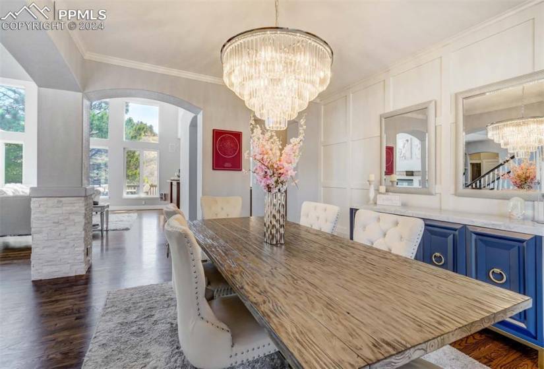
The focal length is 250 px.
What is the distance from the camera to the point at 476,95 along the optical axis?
2.58 meters

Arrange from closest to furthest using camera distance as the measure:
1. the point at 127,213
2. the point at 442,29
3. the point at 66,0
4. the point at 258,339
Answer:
the point at 258,339 → the point at 66,0 → the point at 442,29 → the point at 127,213

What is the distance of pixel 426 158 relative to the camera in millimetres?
3047

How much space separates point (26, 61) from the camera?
2.40 meters

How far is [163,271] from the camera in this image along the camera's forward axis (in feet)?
10.9

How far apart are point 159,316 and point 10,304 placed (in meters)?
1.55

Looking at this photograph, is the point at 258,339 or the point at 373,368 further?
the point at 258,339

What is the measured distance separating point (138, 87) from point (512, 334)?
4.72 meters

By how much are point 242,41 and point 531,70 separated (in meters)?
2.52

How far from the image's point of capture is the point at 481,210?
2.55 meters

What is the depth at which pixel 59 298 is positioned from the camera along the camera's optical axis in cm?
256

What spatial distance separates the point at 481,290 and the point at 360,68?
3303mm

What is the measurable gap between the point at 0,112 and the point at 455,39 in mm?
10606

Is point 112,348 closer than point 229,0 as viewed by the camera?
Yes

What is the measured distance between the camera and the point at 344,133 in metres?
4.31

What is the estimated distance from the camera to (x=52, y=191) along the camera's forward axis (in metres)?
3.05

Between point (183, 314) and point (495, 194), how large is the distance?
2.90 metres

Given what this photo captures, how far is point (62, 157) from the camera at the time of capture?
10.2 ft

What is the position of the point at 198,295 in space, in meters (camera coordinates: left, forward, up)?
(0.30, 1.03, -0.45)

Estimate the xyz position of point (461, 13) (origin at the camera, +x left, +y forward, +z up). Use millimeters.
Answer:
(-1799, 2391, 1621)

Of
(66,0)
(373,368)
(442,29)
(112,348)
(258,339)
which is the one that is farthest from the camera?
(442,29)

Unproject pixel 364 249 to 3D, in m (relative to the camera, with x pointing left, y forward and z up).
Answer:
(-0.58, 1.59, -0.41)

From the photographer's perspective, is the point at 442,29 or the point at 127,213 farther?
the point at 127,213
